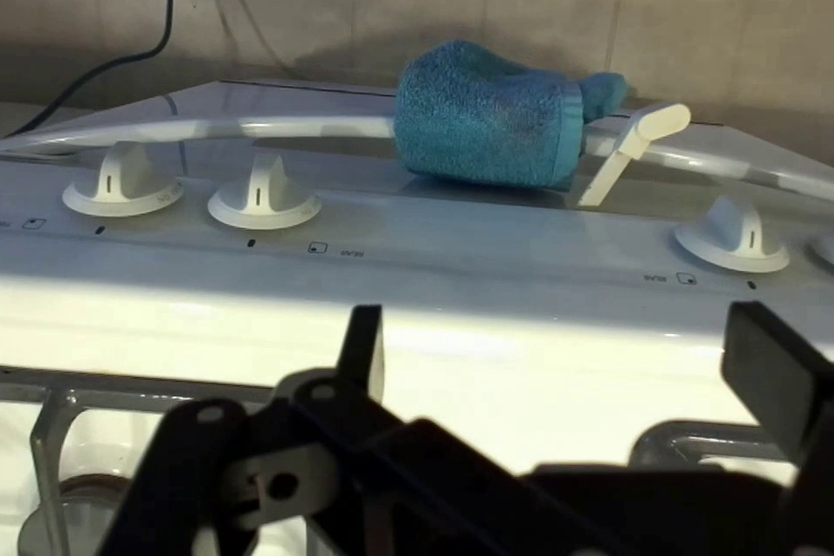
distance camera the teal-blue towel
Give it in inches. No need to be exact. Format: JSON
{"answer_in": 15}

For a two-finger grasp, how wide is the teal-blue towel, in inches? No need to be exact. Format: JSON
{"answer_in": 5}

